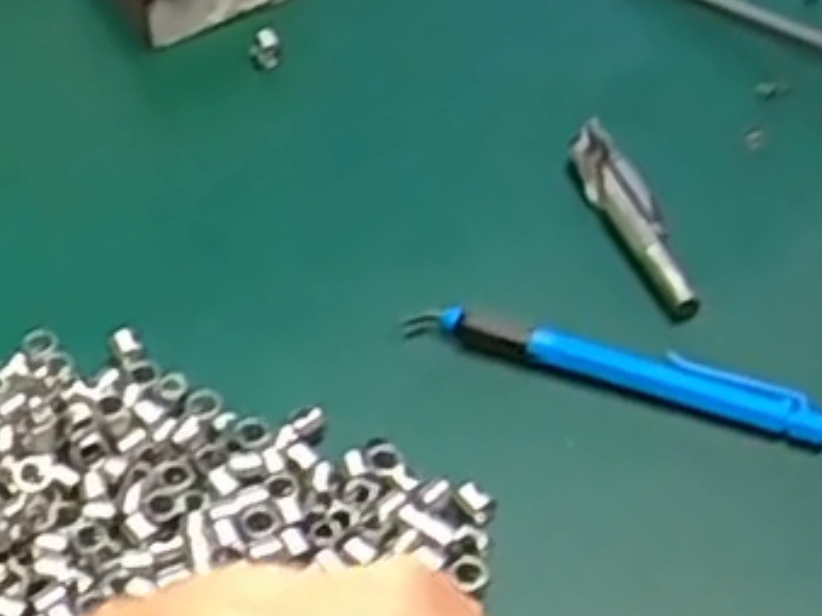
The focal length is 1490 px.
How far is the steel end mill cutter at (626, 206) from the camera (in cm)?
48.1
